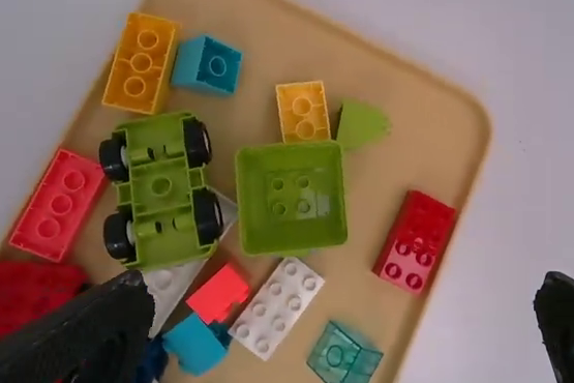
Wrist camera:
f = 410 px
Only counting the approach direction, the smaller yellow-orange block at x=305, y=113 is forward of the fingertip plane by 0.186 m.
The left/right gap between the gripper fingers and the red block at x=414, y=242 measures 0.050 m to the right.
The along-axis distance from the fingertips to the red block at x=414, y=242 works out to 0.148 m.
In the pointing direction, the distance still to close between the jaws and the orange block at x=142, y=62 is 0.192 m.
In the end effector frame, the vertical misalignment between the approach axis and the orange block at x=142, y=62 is 0.007 m up.
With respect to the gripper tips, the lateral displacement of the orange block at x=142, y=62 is 0.130 m to the left.
